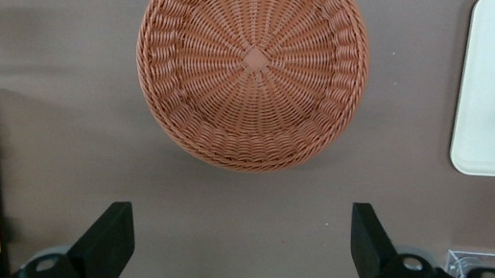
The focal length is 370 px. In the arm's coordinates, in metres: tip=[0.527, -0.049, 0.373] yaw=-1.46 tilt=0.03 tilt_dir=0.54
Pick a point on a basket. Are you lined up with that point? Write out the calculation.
Basket: at (252, 55)
Spot straight below the gripper: (265, 90)
Error right in the picture ~ -0.017 m
Error up in the picture ~ 0.048 m
Picture right, in the arm's axes = (cos(yaw), sin(yaw)) = (cos(-1.46), sin(-1.46)) = (0.111, -0.994)
Picture up, in the arm's axes = (-sin(yaw), cos(yaw)) = (0.994, 0.111)
Move = error right * picture right + error up * picture up = -0.017 * (0.111, -0.994) + 0.048 * (0.994, 0.111) = (0.046, 0.022) m
Goal = tip + move = (0.527, -0.049) + (0.046, 0.022) = (0.573, -0.027) m
Length of the move = sqrt(0.046**2 + 0.022**2) = 0.051 m
Lined up (within 0.02 m)? 0.051 >= 0.02, so no
